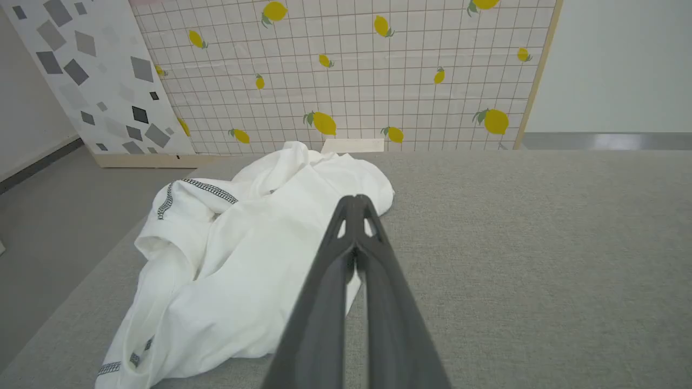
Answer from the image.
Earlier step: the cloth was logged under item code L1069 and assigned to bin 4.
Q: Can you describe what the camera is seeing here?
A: A crumpled white cloth with dark stitched trim lies on the left side of a grey surface, with a dark gripper in the foreground. Behind it stand a panel with a grid and yellow lemons and another panel with grey and black squares.
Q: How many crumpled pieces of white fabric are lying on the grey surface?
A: There is one crumpled piece of white fabric.
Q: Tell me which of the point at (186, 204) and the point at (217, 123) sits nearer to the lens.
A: The point at (186, 204)
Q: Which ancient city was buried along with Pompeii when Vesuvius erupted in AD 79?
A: Herculaneum
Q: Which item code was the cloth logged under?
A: The cloth was logged under item code L1069.
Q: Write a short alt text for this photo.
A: A dark gripper over a grey surface with a rumpled white cloth, in front of a lemon-patterned panel.
